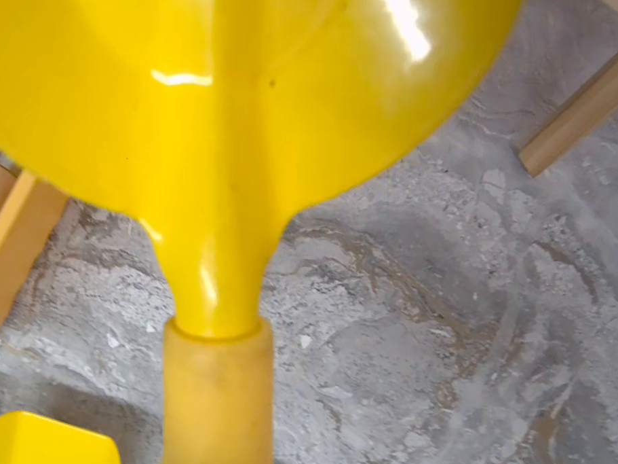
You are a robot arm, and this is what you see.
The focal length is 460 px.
lens-to-pixel (512, 214) distance: 26 cm.
lens-to-pixel (152, 332) distance: 21 cm.
lens-to-pixel (243, 313) distance: 7 cm.
lens-to-pixel (285, 254) distance: 23 cm.
